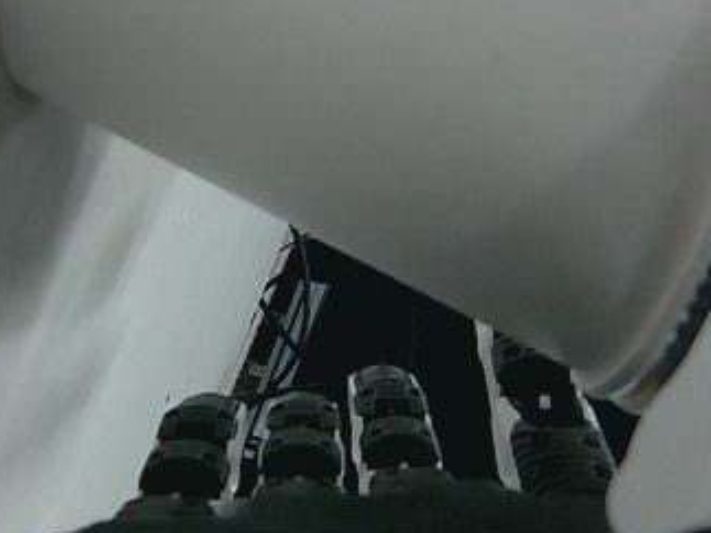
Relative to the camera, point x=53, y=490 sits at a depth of 28.3 cm.
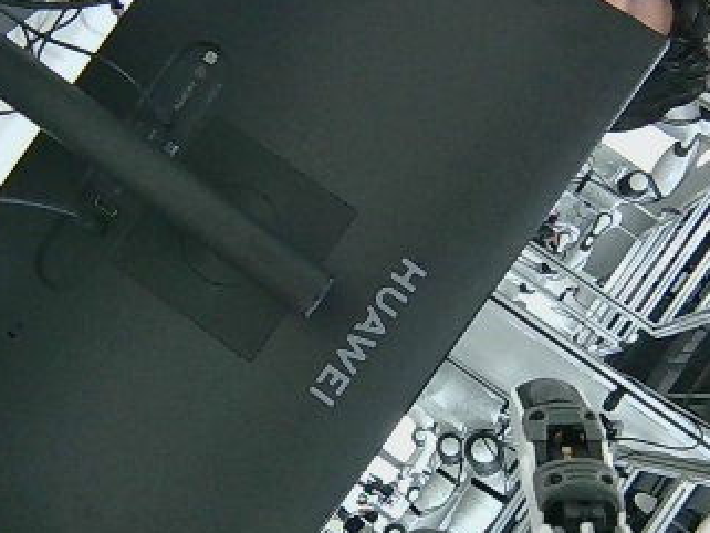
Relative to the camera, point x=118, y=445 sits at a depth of 66.3 cm.
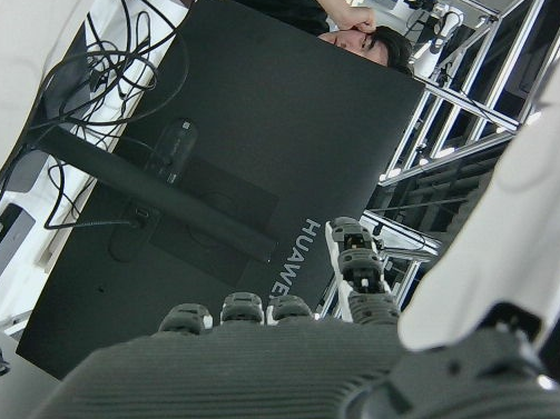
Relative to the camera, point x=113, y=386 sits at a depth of 8.7 cm.
